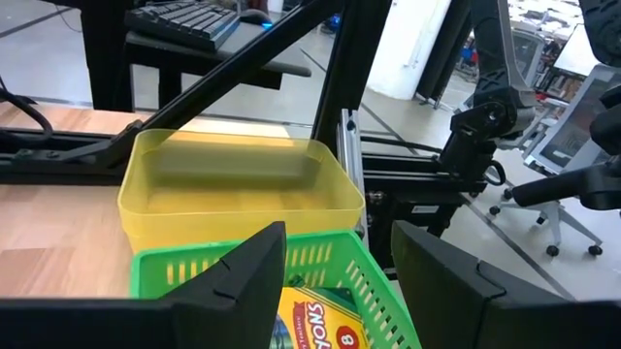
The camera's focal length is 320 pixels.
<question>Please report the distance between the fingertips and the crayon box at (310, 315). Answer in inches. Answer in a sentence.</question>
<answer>The crayon box at (310, 315) is located 4.3 in from the end effector's fingertips.</answer>
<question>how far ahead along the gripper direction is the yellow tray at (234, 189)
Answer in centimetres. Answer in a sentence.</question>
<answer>The forward distance from the fingertips along the tool axis to the yellow tray at (234, 189) is 22.1 cm.</answer>
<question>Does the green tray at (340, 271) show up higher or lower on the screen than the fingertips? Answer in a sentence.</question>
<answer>In the photo, the green tray at (340, 271) appears lower than the fingertips.</answer>
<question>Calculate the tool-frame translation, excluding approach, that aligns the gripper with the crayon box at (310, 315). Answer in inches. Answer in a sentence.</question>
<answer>To center the crayon box at (310, 315) on the tool axis, the gripper moves 0.5 in to the left and 3.6 in down.</answer>
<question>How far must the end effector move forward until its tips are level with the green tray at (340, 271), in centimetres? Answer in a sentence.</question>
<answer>Looking down the gripper's axis, the fingertips are behind the green tray at (340, 271) by 10.7 cm.</answer>
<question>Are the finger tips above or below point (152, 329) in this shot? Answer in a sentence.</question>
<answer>In the shot, the finger tips are above point (152, 329).</answer>
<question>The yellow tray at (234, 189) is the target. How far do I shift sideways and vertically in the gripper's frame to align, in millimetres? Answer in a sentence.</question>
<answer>To center the yellow tray at (234, 189) on the tool axis, the gripper moves 97 mm to the left and 74 mm down.</answer>
